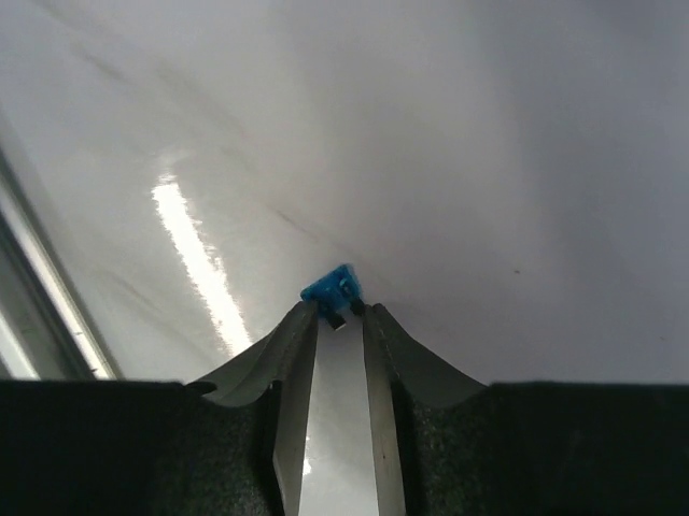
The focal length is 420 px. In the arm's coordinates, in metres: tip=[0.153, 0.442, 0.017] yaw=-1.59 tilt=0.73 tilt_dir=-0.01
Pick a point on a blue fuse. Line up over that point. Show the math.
Blue fuse: pixel (336, 292)
Spot straight below the gripper: (331, 311)
Error right in the picture: about 0.002 m
Error up in the picture: about 0.007 m
Picture right, in the arm's axes = (cos(yaw), sin(yaw)) = (cos(-1.59), sin(-1.59)) = (-0.019, -1.000)
Picture up, in the arm's axes = (-sin(yaw), cos(yaw)) = (1.000, -0.019)
Move = error right * picture right + error up * picture up = 0.002 * (-0.019, -1.000) + 0.007 * (1.000, -0.019) = (0.007, -0.002) m
New position = tip + move = (0.153, 0.442) + (0.007, -0.002) = (0.160, 0.440) m
Distance to move = sqrt(0.007^2 + (-0.002)^2) = 0.007 m
Lined up before moving (within 0.02 m)? 0.007 < 0.02, so yes
